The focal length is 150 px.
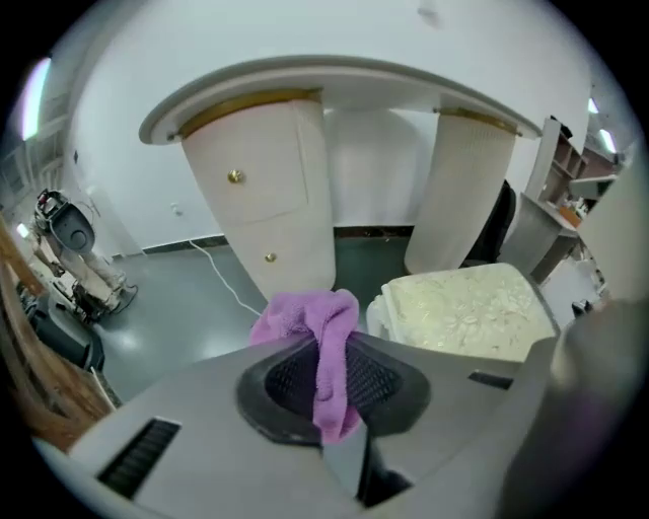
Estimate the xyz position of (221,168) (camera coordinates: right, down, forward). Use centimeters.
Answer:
(-19.9, -17.4, 23.6)

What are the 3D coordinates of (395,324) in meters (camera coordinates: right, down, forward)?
(0.111, 0.104, 0.216)

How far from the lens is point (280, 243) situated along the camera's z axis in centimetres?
39.5

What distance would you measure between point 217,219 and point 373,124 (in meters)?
0.752

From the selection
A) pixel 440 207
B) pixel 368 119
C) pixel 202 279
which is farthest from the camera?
pixel 202 279

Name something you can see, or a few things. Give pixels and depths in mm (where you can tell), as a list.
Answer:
- cloth (328,334): 94 mm
- seat (465,310)

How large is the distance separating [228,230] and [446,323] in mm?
500

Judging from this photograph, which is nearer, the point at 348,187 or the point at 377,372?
the point at 377,372

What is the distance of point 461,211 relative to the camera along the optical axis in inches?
16.02

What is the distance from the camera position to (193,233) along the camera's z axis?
3.370 feet

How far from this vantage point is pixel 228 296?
0.757 m

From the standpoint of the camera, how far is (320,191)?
387 mm

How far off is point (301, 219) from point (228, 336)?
0.659 metres

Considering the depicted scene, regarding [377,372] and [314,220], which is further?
[314,220]

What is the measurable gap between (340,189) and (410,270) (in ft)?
1.884

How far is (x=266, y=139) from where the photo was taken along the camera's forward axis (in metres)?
0.226

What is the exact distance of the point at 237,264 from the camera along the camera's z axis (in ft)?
3.005

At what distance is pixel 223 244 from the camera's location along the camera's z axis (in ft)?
3.524
